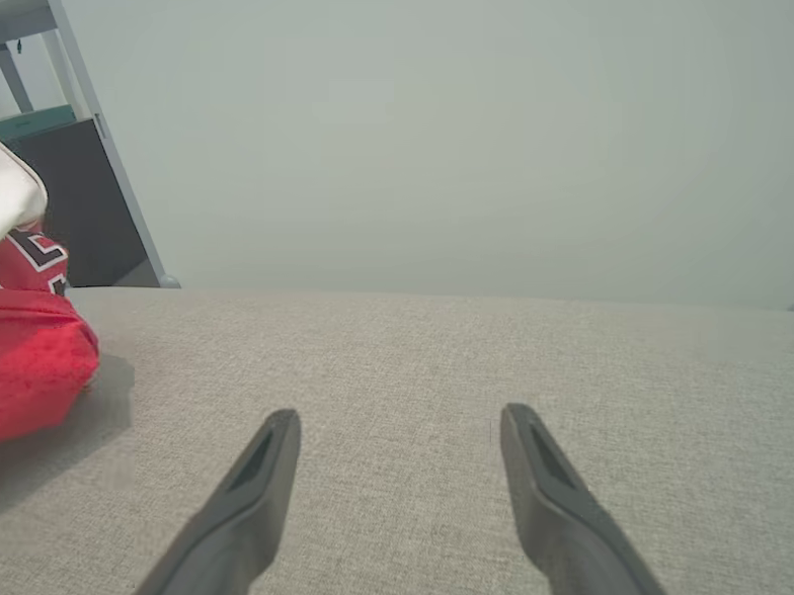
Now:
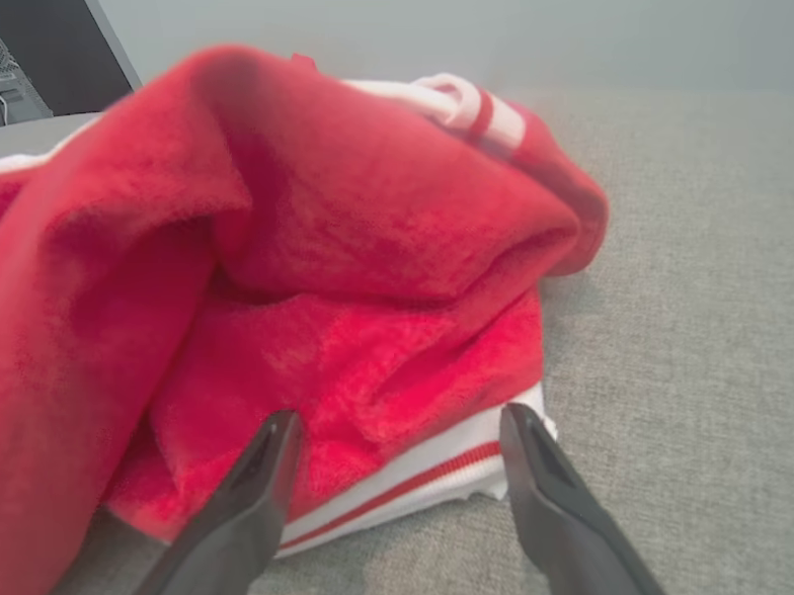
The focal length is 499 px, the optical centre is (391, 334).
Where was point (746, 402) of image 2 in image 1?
[622, 516]
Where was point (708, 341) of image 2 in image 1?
[598, 476]
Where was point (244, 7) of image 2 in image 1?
[257, 210]
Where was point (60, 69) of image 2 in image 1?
[79, 238]
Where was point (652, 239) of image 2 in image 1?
[563, 405]
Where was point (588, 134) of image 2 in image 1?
[521, 328]
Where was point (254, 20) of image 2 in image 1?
[264, 220]
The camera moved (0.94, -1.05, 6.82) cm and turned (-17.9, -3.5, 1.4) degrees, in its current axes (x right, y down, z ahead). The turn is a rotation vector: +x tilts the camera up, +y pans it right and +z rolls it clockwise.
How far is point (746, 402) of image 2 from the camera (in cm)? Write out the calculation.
In image 1: (622, 516)
Lens distortion: small
With the camera's turn undone = (622, 516) rotated by (17.9, 3.5, -1.4) degrees = (647, 350)
Shift in x = 647 - 746 = -99 px
Pixels from centre = 647 - 391 = 256 px
Depth = (focal length · move right - pixels from centre · move ahead) / shift = (499 · 0.94 - 256 · 6.82) / (-99) = (469.06 - 1745.92) / (-99) = -1276.86 / (-99) = 12.9 cm
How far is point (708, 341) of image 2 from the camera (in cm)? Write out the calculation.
In image 1: (598, 476)
Lens distortion: small
With the camera's turn undone = (598, 476) rotated by (17.9, 3.5, -1.4) degrees = (628, 313)
Shift in x = 628 - 708 = -80 px
Pixels from centre = 628 - 391 = 237 px
Depth = (focal length · move right - pixels from centre · move ahead) / shift = (499 · 0.94 - 237 · 6.82) / (-80) = (469.06 - 1616.34) / (-80) = -1147.28 / (-80) = 14.3 cm
